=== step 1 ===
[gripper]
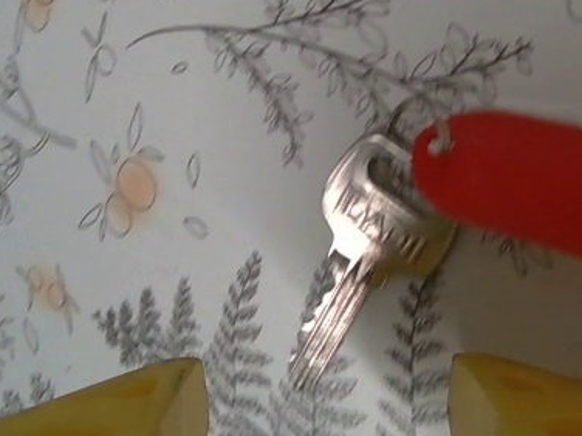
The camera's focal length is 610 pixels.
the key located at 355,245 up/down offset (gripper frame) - 1.0 cm up
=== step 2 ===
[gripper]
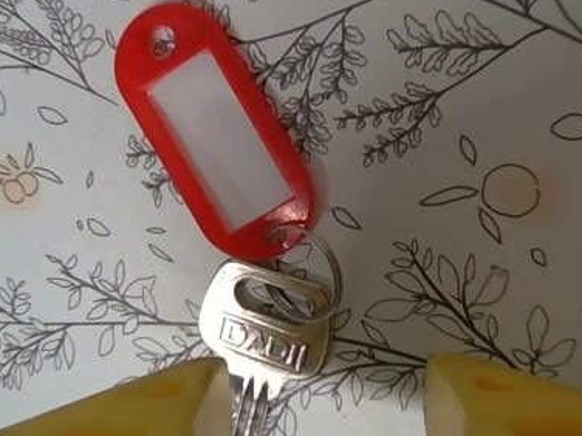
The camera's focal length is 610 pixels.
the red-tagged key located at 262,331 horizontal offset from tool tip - 1.2 cm to the left
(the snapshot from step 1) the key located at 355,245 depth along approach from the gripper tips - 2.3 cm
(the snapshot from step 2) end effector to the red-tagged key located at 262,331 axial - 1.7 cm
